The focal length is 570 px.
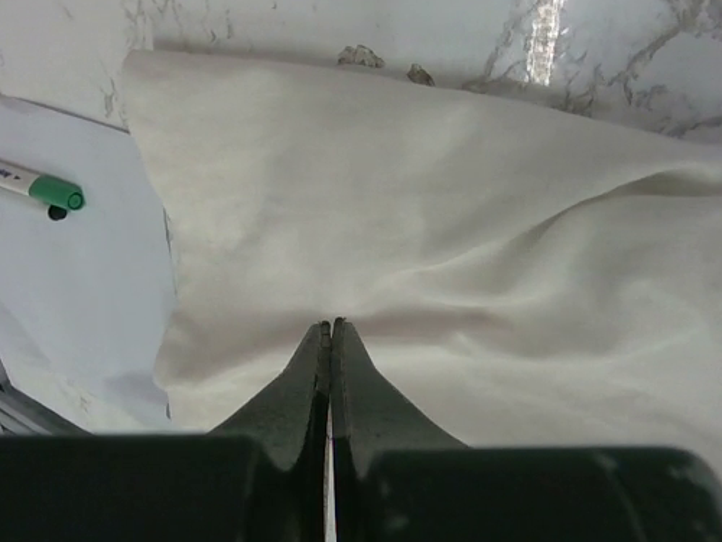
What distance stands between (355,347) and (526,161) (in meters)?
0.073

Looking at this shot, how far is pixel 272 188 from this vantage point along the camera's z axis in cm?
20.5

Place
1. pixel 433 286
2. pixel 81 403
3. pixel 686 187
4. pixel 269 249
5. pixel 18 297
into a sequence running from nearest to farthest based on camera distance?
pixel 686 187, pixel 433 286, pixel 269 249, pixel 18 297, pixel 81 403

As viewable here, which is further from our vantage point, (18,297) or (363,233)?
(18,297)

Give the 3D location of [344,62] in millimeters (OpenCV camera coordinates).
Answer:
(-5, -66, 180)

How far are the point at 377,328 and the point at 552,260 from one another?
2.79 inches

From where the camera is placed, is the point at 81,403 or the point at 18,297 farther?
the point at 81,403

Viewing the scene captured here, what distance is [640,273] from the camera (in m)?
0.152

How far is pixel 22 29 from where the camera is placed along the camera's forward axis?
25.0cm

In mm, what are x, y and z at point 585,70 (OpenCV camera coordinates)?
(58, -52, 147)

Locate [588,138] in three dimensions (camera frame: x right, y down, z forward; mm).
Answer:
(58, -34, 146)

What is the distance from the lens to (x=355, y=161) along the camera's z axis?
0.184 m

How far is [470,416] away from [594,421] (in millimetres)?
45

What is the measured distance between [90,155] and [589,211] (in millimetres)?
227

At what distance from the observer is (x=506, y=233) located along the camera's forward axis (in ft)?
0.548

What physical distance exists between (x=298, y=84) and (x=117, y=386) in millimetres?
273

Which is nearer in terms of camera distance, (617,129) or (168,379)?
(617,129)

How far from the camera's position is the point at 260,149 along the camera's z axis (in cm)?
20.0

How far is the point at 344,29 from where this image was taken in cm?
17.4

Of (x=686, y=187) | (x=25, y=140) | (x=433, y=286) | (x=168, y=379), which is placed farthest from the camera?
(x=25, y=140)

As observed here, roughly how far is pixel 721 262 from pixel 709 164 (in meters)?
0.028

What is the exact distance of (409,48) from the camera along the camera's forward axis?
0.549 ft

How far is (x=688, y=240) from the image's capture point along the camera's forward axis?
0.476 ft
